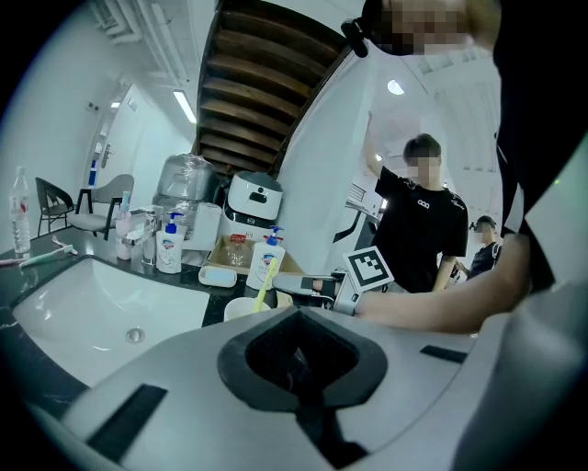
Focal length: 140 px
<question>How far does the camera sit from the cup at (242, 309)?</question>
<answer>21.2 centimetres</answer>
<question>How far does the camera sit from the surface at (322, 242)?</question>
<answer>82.7 centimetres</answer>
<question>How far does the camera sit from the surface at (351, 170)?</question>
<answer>76.0 centimetres</answer>
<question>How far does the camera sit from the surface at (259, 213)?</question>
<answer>129.0 centimetres</answer>
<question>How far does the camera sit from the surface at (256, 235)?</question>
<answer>130.2 centimetres</answer>
